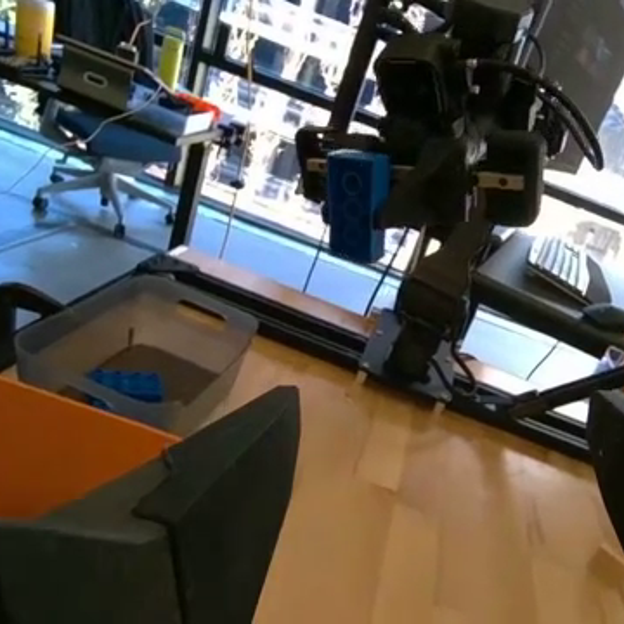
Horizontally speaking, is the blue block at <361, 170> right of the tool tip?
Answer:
no
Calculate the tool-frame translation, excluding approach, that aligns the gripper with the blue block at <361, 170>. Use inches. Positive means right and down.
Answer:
-1.3, -0.9
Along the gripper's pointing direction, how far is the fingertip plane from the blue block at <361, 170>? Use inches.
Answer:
10.0
